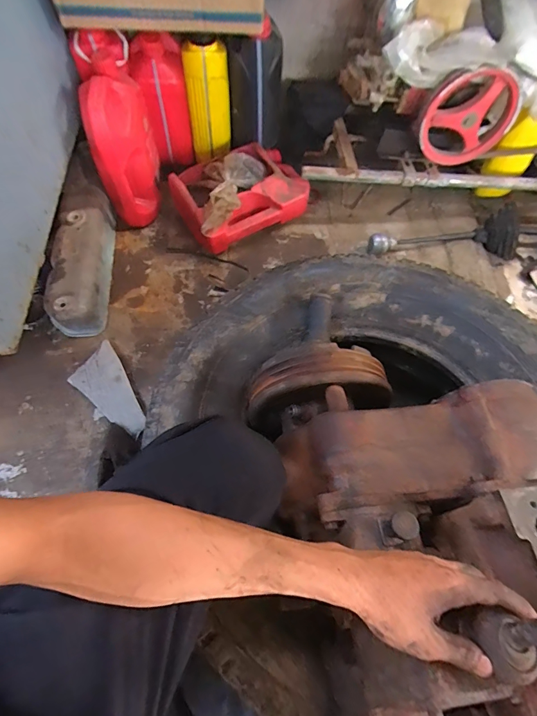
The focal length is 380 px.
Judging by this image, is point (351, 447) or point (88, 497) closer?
point (88, 497)

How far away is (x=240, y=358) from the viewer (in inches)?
24.95

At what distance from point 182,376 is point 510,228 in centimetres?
77.8

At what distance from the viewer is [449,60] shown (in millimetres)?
717

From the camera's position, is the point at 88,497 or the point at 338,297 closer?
the point at 88,497

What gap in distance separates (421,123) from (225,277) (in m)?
0.51

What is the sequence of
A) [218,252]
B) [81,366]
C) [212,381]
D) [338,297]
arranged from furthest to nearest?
1. [218,252]
2. [81,366]
3. [338,297]
4. [212,381]

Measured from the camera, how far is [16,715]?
0.30m

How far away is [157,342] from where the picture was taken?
79.8cm

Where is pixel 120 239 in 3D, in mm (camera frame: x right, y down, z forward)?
(-345, -276, 887)

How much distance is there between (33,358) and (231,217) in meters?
0.51

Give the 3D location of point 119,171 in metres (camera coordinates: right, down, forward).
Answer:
(-0.306, -0.382, 0.781)

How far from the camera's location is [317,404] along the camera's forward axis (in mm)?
549

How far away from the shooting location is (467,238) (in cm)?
89.9

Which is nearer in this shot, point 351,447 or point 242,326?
point 351,447

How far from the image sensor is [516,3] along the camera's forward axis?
0.68m

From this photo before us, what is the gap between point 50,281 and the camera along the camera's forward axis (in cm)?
76.8

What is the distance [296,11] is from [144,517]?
3.561 ft

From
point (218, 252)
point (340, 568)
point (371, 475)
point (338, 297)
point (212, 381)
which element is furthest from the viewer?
point (218, 252)

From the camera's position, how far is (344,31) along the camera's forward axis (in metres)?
0.89

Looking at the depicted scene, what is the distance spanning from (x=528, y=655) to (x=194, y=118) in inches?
41.76

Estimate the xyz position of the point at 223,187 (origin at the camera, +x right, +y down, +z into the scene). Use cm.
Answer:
(-8.7, -33.1, 74.3)

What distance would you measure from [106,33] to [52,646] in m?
0.95
